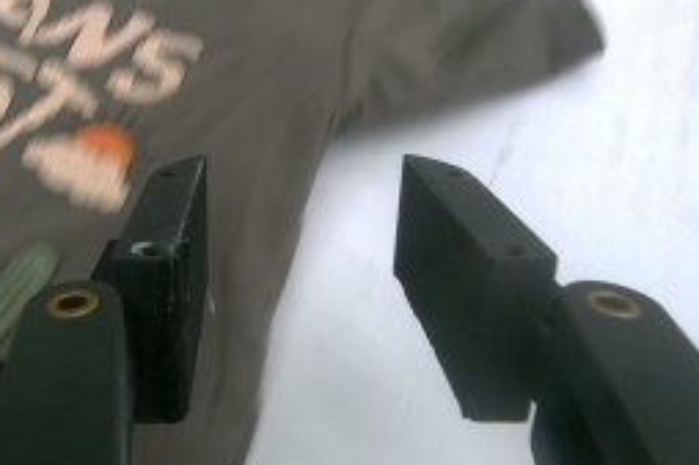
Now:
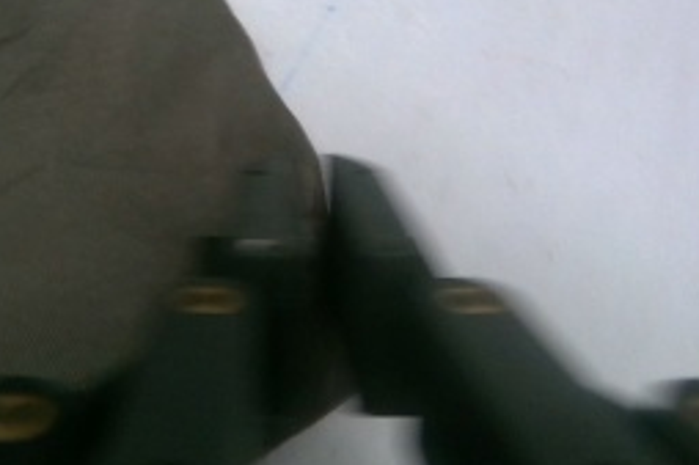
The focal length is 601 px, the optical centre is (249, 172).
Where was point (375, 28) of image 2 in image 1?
out of view
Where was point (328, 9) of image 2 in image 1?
out of view
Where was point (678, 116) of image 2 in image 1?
out of view
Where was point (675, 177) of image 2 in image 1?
out of view
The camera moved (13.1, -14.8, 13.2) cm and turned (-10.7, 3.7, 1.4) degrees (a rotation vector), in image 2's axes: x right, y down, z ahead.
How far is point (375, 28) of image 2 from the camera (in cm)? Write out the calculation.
In image 1: out of view, so can't triangulate
Depth by eye ~ 13.9 cm
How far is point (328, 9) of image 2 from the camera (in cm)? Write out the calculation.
In image 1: out of view, so can't triangulate
Depth by eye ~ 14.1 cm
